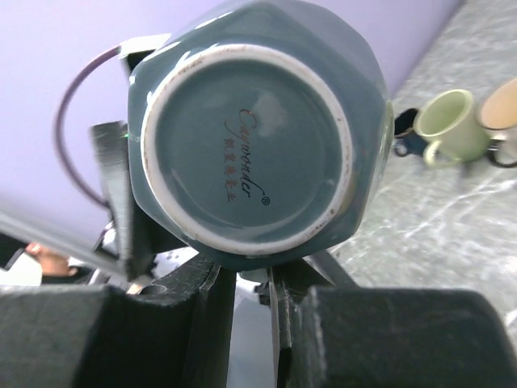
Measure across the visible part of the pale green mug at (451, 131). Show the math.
True span ≈ 11.6 cm
Opposite edges: (440, 95), (461, 163)
Span in the image = sqrt((461 - 440)^2 + (163 - 95)^2) = 71 px
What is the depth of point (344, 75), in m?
0.073
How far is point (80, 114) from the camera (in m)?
0.660
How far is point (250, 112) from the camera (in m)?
0.070
